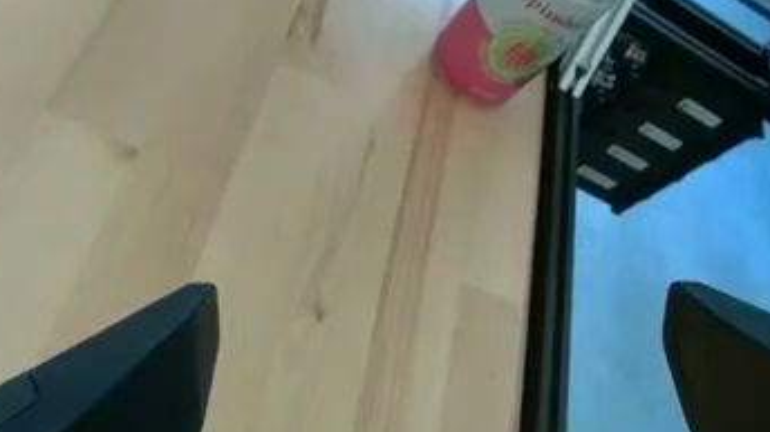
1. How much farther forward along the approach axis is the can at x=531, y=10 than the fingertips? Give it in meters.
0.327
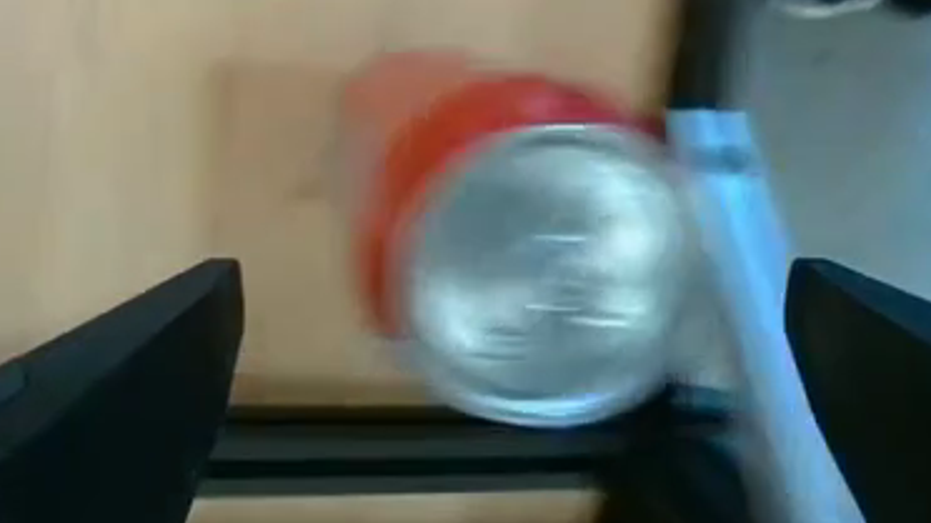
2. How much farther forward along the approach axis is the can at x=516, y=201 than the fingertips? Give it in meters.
0.039
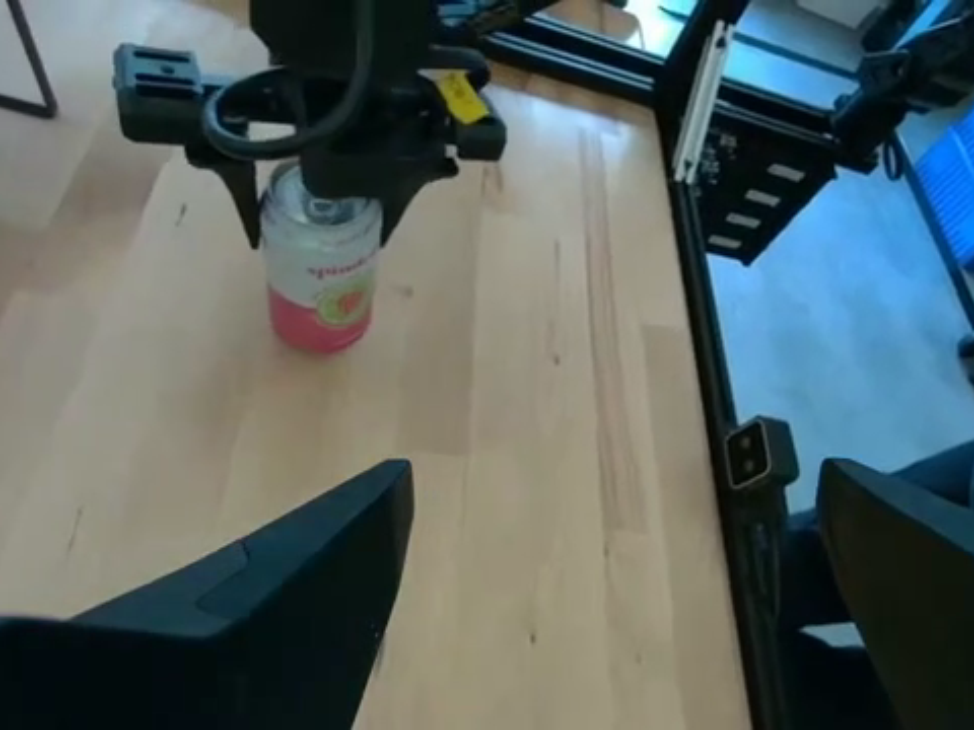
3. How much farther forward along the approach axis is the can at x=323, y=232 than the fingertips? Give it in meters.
0.256
